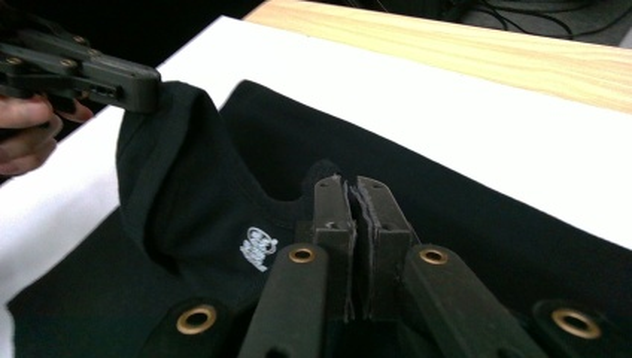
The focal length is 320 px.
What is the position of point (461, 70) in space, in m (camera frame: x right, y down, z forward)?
(0.144, -0.108, 0.317)

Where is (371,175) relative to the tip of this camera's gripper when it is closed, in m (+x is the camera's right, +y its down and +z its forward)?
(0.034, -0.012, 0.135)

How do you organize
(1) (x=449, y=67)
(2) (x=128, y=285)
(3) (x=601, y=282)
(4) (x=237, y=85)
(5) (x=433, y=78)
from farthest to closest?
(4) (x=237, y=85) → (1) (x=449, y=67) → (5) (x=433, y=78) → (2) (x=128, y=285) → (3) (x=601, y=282)

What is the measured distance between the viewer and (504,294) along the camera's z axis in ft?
0.572

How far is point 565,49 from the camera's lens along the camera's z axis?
0.292 m

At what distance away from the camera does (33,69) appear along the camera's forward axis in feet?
0.596

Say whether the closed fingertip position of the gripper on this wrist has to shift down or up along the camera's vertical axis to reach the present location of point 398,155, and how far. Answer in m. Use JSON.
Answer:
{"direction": "up", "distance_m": 0.027}

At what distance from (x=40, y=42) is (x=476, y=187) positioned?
0.952ft

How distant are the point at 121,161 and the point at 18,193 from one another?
30.8cm

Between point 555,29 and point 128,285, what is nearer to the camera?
point 128,285

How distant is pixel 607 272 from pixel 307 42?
35.0 centimetres

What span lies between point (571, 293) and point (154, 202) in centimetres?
24.5

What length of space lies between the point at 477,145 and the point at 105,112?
1.550 ft

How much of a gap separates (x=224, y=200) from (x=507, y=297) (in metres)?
0.179

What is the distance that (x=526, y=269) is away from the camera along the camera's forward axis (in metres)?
0.176

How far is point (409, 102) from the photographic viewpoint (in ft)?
0.926

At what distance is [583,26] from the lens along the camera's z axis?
1.196m

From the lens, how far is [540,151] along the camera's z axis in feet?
0.718

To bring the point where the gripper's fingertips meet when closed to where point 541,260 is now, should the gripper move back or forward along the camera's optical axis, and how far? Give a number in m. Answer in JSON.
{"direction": "forward", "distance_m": 0.063}

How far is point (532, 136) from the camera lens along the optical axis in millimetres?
227

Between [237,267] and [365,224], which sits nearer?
[365,224]

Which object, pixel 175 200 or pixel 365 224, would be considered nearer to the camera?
pixel 365 224

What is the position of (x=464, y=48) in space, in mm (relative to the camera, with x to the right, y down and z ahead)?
(155, -137, 334)

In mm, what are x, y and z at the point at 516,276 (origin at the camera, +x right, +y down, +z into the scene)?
(110, 53, 176)

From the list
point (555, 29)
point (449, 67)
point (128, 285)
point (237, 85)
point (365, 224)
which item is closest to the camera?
point (365, 224)

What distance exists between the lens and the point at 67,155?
415 mm

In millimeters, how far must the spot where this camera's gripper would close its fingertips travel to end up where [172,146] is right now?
136
